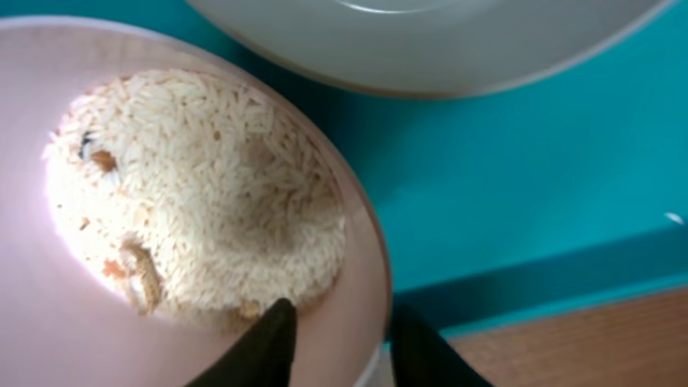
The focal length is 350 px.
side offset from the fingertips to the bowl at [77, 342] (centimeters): left 9.2
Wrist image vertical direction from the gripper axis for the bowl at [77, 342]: down
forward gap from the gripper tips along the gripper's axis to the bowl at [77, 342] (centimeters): 1.4
